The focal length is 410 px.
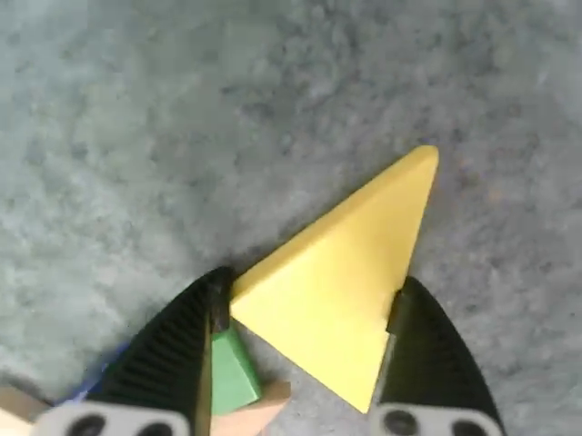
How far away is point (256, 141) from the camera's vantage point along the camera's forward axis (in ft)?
0.32

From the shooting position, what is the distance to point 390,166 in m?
0.10

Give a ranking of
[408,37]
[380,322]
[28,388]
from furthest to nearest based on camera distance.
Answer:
[28,388]
[380,322]
[408,37]

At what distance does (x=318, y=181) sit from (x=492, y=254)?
0.05m

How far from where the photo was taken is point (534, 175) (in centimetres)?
10.4

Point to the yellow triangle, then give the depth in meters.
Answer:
[350,273], 0.111 meters

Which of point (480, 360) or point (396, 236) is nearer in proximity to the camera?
point (396, 236)

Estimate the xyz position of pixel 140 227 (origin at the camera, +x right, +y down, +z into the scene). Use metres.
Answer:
(-0.043, 0.002, 0.111)

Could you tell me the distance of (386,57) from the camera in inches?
3.51

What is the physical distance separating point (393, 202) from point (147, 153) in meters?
0.06

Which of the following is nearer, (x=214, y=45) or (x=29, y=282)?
(x=214, y=45)

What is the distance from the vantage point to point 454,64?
0.09 meters

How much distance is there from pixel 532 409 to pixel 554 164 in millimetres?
99

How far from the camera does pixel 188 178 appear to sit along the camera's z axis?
0.10 metres

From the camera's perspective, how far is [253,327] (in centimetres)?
11.7

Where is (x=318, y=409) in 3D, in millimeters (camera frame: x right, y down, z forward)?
(7, 71, 152)

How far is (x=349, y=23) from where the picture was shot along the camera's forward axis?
3.38 inches

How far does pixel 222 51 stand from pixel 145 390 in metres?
0.07
